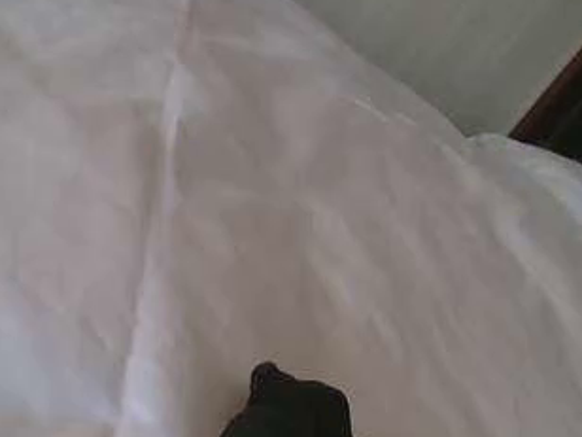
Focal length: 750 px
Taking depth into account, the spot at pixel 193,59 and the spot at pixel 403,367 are 0.307 meters apart.
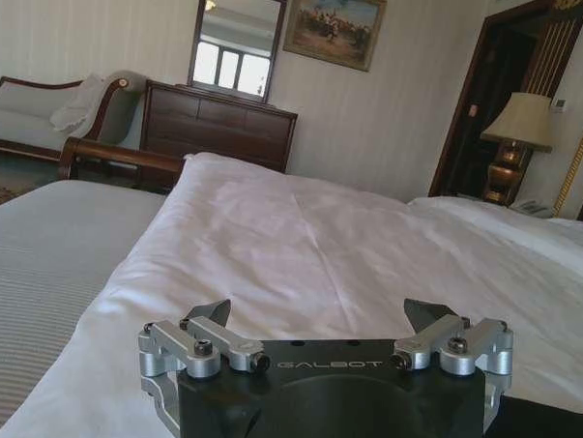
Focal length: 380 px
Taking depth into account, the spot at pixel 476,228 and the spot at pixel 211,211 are 0.998 meters apart.
